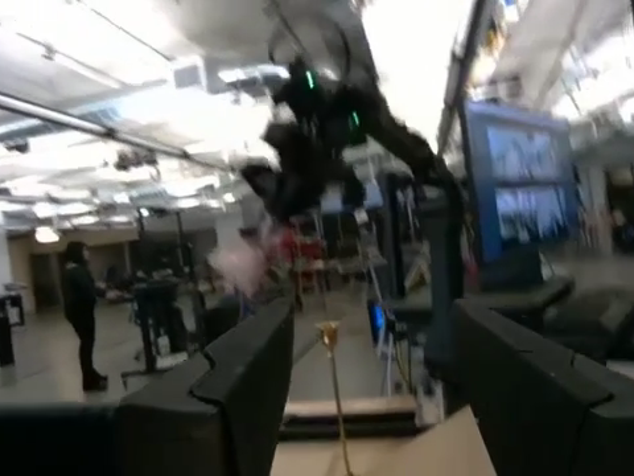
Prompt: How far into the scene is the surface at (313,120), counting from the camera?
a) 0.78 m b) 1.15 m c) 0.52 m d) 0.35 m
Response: c)

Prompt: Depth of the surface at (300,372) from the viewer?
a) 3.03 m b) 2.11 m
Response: a)

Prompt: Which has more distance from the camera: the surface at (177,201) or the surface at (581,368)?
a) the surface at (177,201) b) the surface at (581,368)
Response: a)

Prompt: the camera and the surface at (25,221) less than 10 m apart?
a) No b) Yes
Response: b)

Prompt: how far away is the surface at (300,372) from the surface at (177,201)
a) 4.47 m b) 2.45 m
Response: b)

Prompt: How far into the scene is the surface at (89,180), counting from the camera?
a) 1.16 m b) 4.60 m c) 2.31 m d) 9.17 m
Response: b)

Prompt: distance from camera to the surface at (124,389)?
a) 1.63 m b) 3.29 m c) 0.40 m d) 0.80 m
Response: b)

